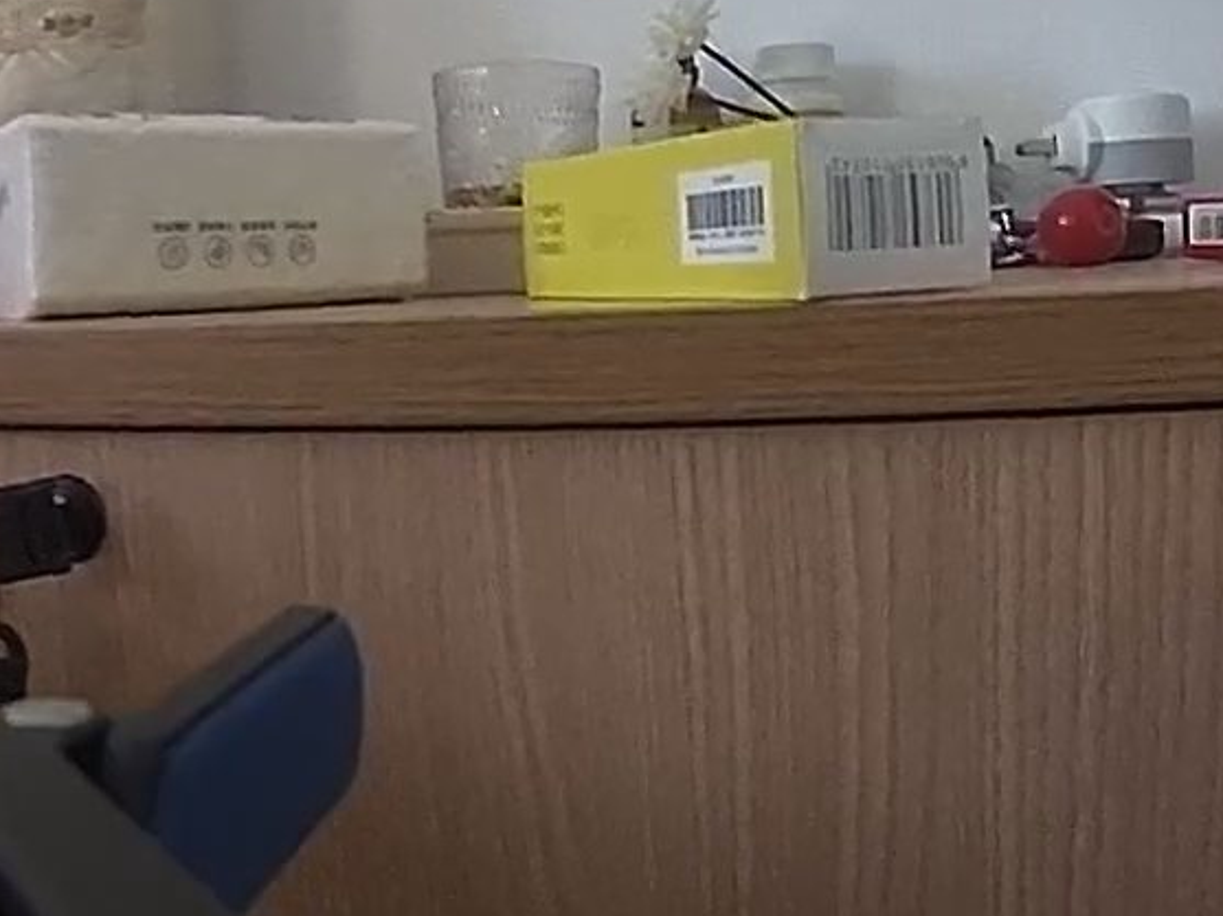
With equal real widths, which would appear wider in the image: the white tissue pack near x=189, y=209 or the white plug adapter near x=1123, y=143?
the white tissue pack
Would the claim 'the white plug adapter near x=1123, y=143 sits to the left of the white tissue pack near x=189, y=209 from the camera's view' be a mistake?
yes
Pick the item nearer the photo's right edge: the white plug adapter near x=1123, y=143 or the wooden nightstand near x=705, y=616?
the white plug adapter
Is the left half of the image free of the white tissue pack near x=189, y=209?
no
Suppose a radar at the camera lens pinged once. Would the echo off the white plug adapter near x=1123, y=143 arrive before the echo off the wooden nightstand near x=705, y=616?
no
